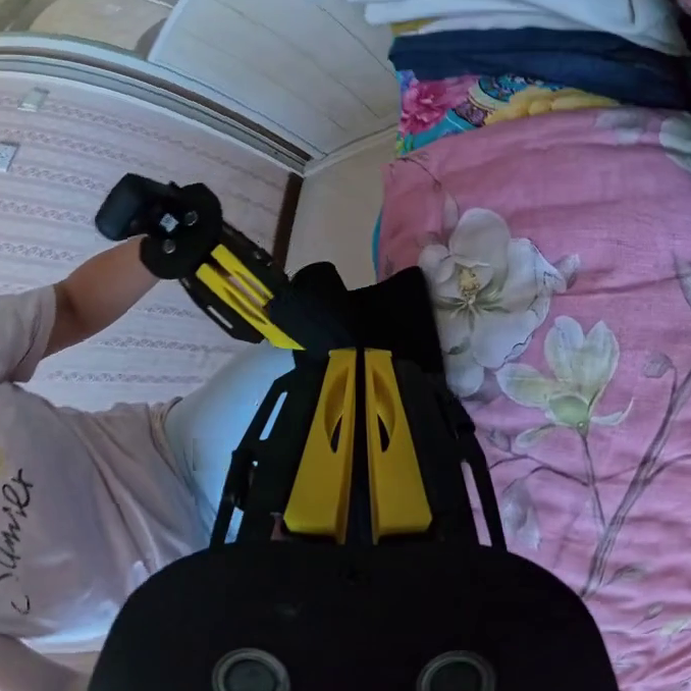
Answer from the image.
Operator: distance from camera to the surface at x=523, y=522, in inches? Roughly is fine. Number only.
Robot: 7
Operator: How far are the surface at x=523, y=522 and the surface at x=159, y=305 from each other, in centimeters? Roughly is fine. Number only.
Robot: 152
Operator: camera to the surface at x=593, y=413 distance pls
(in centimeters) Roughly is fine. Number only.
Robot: 15
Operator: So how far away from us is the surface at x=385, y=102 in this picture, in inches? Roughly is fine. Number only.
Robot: 42
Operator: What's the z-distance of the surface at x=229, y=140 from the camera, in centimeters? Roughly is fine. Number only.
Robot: 136
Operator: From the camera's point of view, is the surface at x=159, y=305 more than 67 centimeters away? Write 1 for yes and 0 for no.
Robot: 1
